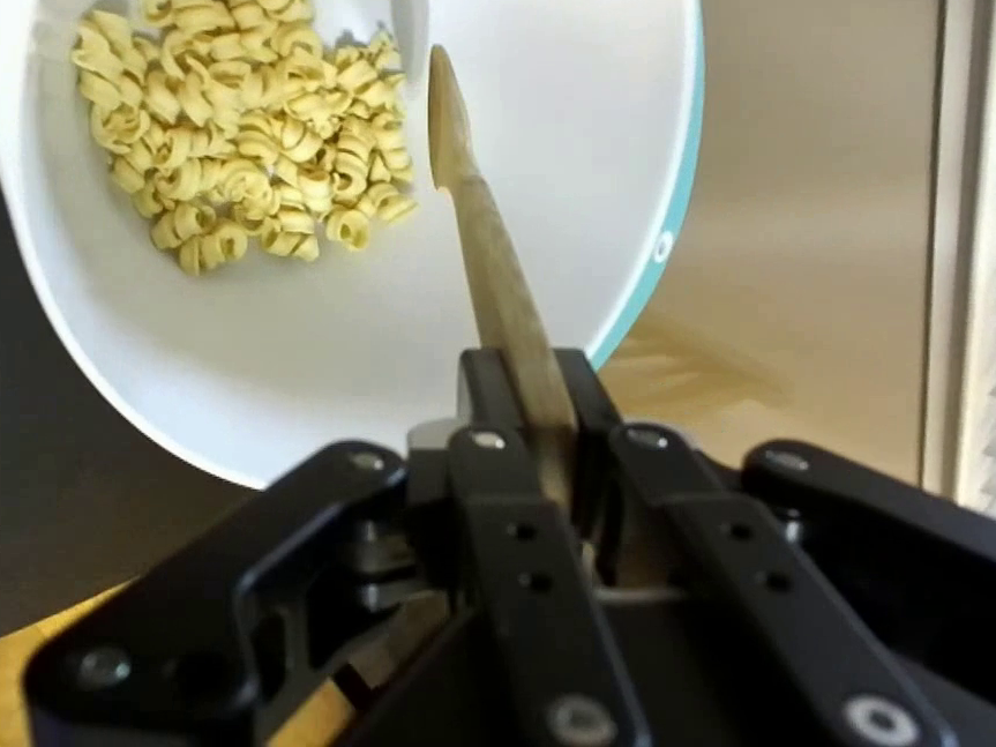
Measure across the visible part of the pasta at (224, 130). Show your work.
Real size ≈ 13.9 cm
Endpoints: (127, 200), (345, 44)
Size in the image = √((345 - 127)² + (200 - 44)²) = 268 px
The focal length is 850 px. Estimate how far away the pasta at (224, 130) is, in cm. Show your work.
Depth = focal length · real size / size in the image = 850 · 13.9 / 268 = 44.1 cm
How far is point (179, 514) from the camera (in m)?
0.500
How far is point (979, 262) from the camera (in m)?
0.754
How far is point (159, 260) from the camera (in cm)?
41.3
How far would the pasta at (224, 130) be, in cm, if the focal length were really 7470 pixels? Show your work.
Depth = focal length · real size / size in the image = 7470 · 13.9 / 268 = 387.4 cm
